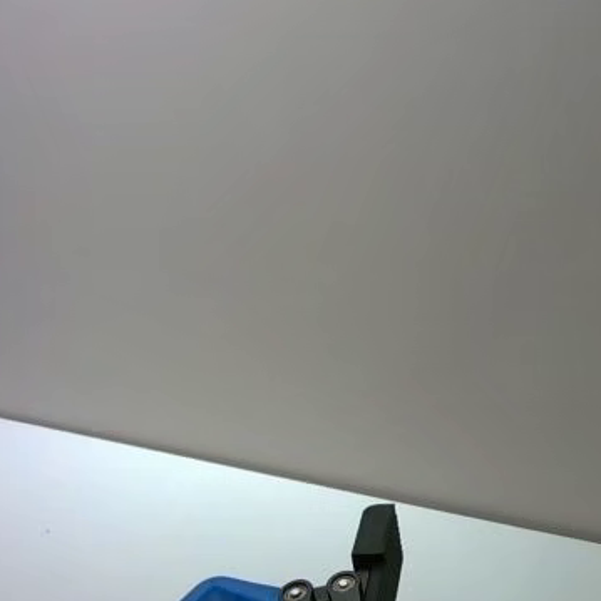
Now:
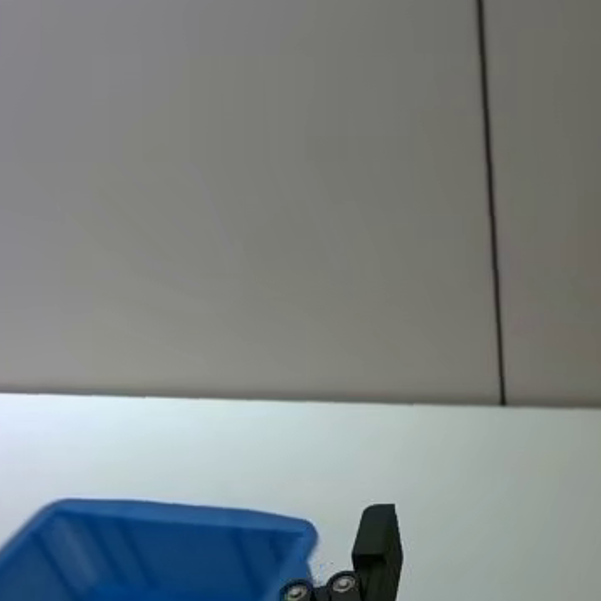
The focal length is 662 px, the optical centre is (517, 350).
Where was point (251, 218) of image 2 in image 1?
[421, 334]
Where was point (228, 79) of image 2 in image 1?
[427, 215]
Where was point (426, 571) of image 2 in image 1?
out of view
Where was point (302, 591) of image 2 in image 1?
on the gripper
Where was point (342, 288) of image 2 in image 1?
[490, 409]
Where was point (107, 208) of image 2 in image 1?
[299, 309]
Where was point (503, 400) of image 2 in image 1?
out of view
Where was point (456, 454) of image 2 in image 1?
[576, 591]
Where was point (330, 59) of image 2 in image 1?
[520, 208]
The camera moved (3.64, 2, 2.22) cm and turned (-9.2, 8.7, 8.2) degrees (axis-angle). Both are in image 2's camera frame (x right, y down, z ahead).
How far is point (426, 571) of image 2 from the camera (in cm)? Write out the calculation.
Match in image 1: out of view, so can't triangulate
Depth ≈ 44.5 cm
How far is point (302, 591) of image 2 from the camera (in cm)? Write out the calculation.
Match in image 1: it moves with the camera, so can't triangulate
Depth ≈ 14.6 cm
